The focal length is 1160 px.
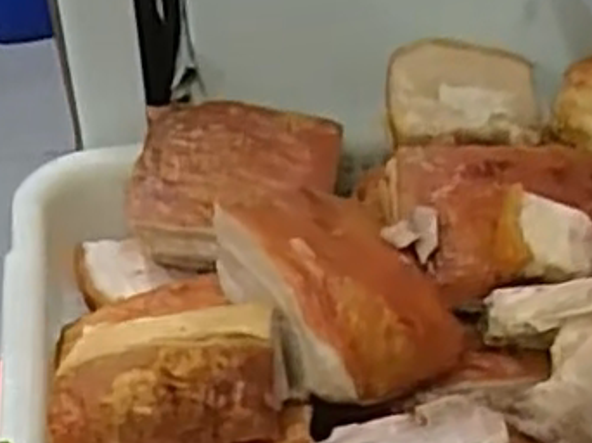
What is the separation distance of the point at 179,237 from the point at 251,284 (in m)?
0.084

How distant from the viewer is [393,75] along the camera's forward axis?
59.1 cm

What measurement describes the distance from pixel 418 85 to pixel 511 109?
0.053 metres

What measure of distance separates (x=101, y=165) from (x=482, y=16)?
0.224 metres

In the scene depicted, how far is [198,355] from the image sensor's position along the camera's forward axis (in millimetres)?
444

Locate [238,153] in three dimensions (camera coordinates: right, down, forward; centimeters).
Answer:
(-2.9, -3.4, 59.3)

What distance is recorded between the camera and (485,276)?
1.677 feet

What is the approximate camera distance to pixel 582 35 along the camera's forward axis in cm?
61.8

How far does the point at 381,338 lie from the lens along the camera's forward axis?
1.545 ft

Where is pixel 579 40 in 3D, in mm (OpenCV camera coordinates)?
(151, -96, 620)

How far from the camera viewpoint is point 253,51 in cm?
72.1

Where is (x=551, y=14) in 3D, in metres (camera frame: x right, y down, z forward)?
(0.136, -0.109, 0.620)

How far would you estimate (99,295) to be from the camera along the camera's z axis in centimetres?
57.3

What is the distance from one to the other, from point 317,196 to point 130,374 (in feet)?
0.439

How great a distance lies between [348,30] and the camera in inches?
27.11

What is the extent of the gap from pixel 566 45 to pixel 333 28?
143mm

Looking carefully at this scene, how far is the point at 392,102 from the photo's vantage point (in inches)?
23.28

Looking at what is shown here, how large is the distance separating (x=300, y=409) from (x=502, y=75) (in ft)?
0.746
